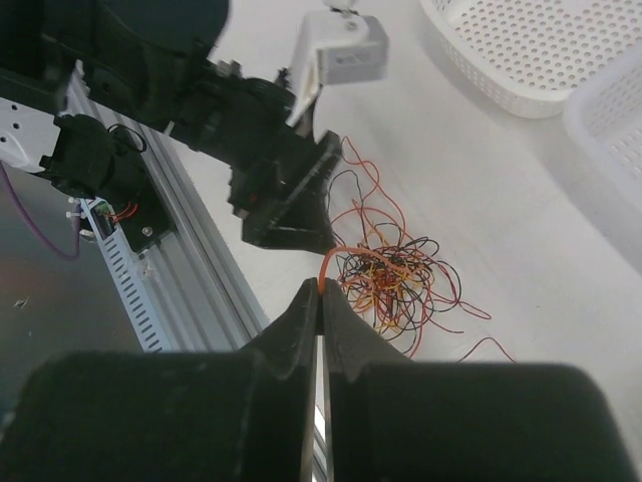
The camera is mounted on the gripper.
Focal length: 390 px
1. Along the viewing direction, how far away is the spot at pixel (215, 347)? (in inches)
Maybe 19.2 inches.
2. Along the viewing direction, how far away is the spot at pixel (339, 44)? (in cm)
Roughly 21.6 centimetres from the viewpoint.
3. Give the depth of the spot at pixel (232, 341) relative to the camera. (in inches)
Around 19.0 inches.
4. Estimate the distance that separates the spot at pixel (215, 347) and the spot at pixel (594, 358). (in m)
About 0.416 metres apart.
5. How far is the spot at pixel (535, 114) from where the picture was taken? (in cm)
42.7 centimetres.
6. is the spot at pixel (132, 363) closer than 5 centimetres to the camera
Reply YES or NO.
YES
